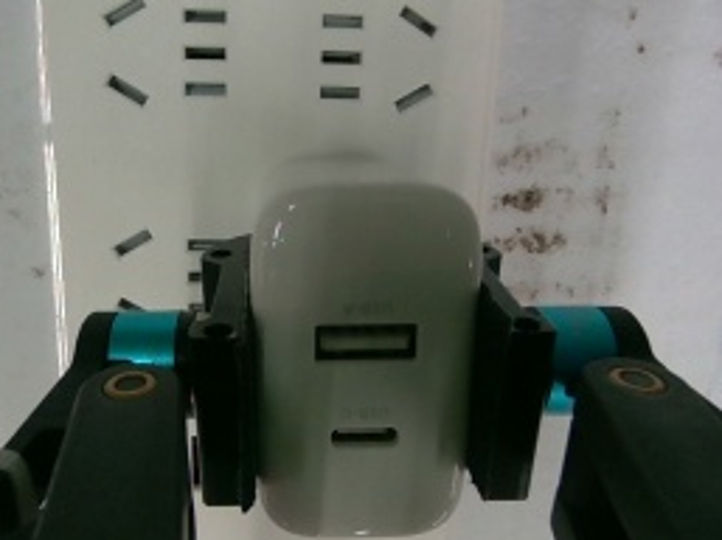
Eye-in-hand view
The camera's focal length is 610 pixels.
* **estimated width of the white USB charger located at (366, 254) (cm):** 3.1
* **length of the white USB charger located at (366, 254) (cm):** 5.4
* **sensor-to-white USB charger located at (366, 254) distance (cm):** 8.7
